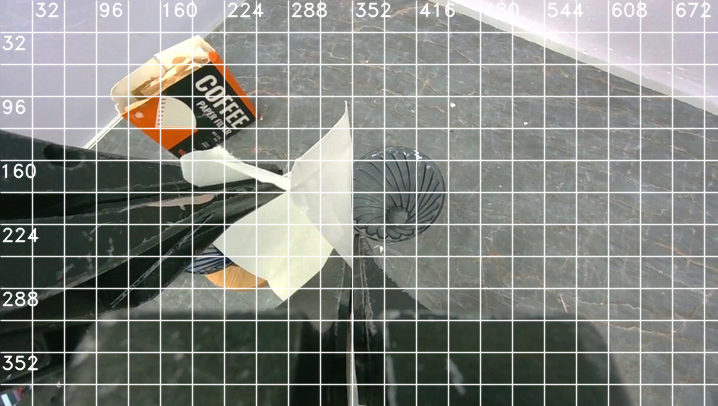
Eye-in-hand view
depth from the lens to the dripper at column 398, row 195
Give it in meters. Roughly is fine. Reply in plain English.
The dripper at column 398, row 195 sits about 0.44 metres away.

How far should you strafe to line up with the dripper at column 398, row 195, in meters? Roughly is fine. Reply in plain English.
It comes to 0.05 metres right.

